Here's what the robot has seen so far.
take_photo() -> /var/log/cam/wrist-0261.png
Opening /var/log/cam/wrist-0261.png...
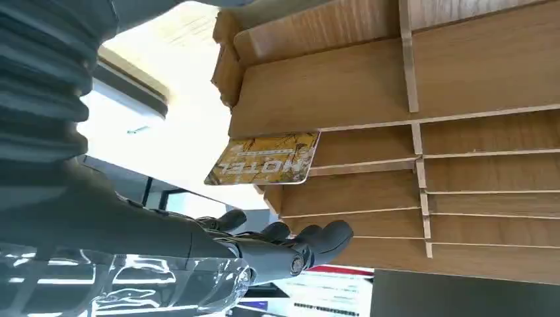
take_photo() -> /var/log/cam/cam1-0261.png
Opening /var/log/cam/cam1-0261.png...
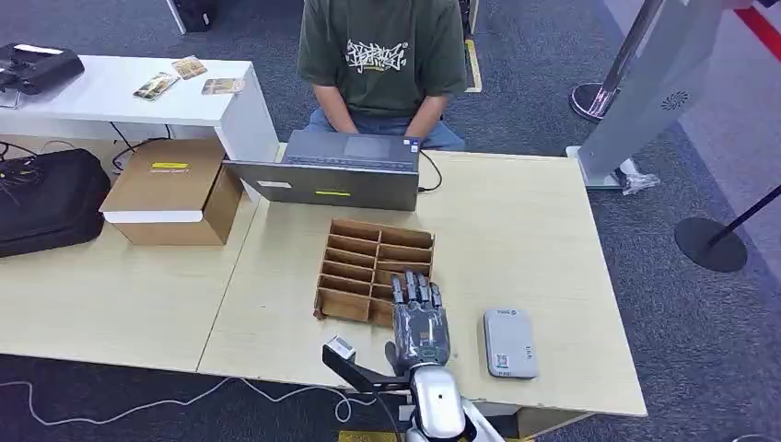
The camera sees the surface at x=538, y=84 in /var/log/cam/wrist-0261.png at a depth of 4 inches.
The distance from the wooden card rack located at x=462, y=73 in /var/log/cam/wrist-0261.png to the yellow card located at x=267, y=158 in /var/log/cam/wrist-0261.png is 4 inches.
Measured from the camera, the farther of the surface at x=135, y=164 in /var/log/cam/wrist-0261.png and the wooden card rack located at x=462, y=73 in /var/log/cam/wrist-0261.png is the surface at x=135, y=164 in /var/log/cam/wrist-0261.png.
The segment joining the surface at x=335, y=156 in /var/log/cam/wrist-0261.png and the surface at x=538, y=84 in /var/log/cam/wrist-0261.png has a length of 4 inches.
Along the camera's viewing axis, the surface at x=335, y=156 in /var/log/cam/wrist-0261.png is 6 inches out.
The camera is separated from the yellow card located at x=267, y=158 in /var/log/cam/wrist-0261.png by 6 inches.
